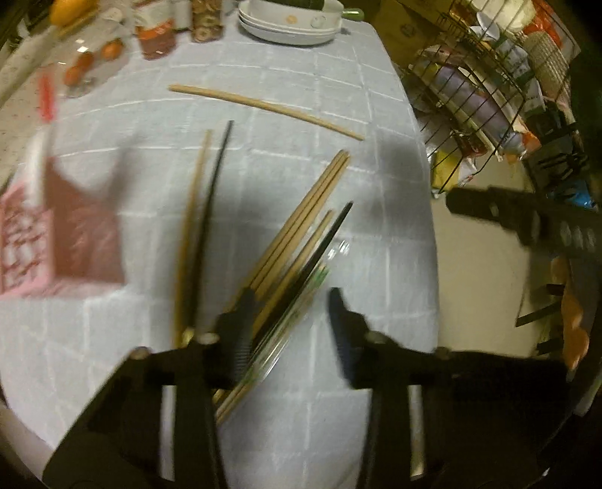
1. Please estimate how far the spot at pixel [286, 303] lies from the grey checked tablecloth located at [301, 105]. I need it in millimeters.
~211 mm
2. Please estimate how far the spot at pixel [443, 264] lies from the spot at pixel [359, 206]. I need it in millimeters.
~473 mm
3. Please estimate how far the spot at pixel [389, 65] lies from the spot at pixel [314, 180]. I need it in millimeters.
~309 mm
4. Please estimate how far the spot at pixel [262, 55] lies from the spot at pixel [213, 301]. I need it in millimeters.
~317 mm
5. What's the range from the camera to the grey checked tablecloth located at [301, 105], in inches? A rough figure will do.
~9 in
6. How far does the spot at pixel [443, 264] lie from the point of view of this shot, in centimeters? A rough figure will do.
~52 cm
